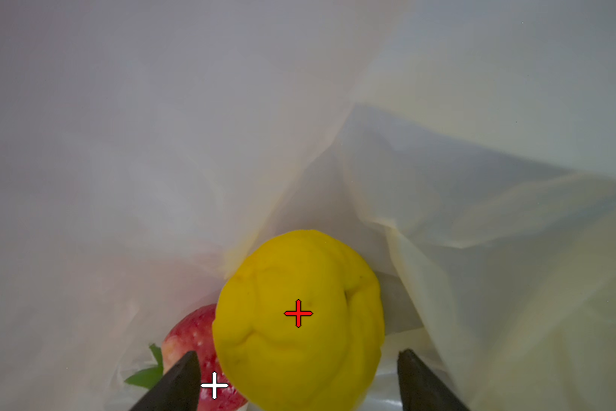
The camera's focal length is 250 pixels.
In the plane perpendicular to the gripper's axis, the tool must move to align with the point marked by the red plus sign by 1 mm to the right and 18 mm up.
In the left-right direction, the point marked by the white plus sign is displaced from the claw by 38 mm to the left.
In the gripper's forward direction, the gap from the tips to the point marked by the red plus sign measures 5 mm.
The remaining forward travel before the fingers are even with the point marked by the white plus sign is 12 mm.
